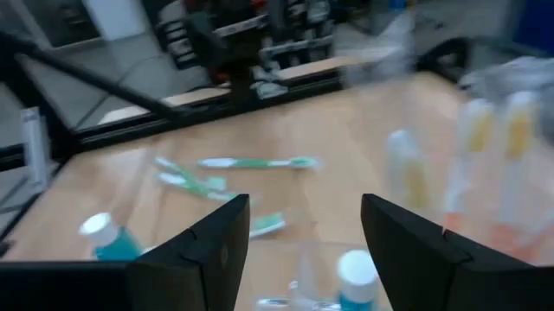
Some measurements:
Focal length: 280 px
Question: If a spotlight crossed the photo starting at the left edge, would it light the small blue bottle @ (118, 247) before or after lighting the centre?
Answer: Before

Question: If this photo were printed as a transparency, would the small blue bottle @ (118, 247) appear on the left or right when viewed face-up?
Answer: Left

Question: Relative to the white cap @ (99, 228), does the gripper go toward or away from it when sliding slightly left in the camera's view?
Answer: Toward

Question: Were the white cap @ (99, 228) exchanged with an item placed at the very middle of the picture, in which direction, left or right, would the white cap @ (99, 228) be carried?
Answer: Right

